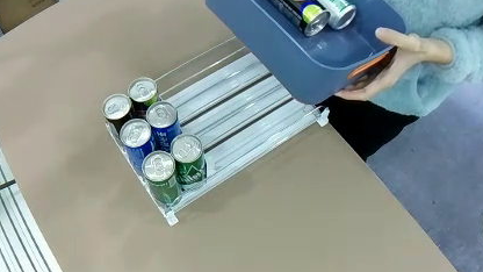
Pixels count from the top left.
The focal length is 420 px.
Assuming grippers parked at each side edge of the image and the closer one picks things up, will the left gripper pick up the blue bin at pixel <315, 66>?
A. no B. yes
A. no
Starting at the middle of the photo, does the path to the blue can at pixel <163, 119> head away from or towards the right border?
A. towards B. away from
B. away from
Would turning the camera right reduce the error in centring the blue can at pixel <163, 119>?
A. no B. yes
A. no
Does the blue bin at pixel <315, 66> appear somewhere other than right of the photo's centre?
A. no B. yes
A. no
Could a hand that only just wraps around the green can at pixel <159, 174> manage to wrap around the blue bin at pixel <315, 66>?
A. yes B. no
B. no
